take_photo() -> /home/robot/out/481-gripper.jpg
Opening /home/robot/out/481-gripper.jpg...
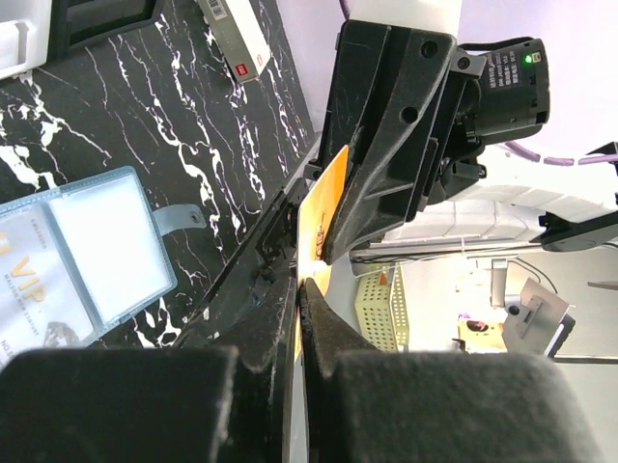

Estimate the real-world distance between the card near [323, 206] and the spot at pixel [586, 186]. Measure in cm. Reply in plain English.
That's roughly 35.4 cm.
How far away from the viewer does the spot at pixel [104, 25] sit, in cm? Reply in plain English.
Somewhere near 24.8 cm.
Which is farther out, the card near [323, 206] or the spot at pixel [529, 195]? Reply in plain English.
The spot at pixel [529, 195] is more distant.
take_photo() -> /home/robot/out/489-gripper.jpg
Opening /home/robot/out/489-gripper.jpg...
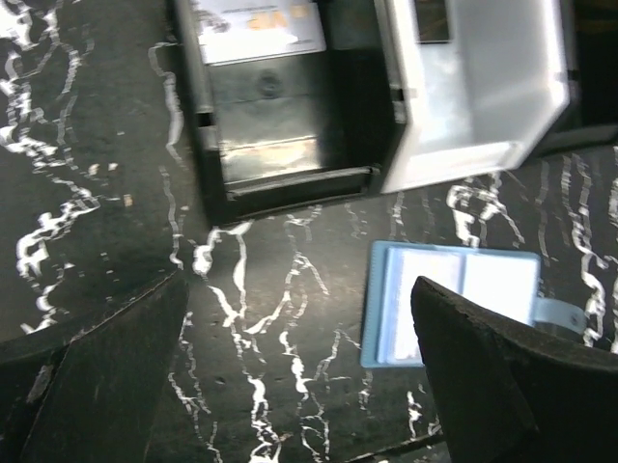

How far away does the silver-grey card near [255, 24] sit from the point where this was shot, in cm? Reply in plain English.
Depth: 26.4 cm.
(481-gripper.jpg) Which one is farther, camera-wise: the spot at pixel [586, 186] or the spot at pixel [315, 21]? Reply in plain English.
It would be the spot at pixel [315, 21].
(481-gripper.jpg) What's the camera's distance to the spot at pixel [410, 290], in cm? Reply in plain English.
Close to 106.7 cm.
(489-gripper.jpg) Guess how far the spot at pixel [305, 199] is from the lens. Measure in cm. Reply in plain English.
Estimated at 25.3 cm.
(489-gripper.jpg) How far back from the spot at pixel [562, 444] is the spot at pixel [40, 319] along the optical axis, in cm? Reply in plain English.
17.7 cm.
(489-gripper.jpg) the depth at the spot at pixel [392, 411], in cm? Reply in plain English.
That's 31.8 cm.
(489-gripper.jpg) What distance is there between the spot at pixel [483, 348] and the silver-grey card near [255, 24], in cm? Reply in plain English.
~25.8 cm
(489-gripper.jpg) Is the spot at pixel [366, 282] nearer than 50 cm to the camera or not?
Yep.
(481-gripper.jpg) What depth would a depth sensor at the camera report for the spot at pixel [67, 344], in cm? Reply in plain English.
About 22.7 cm from the camera.
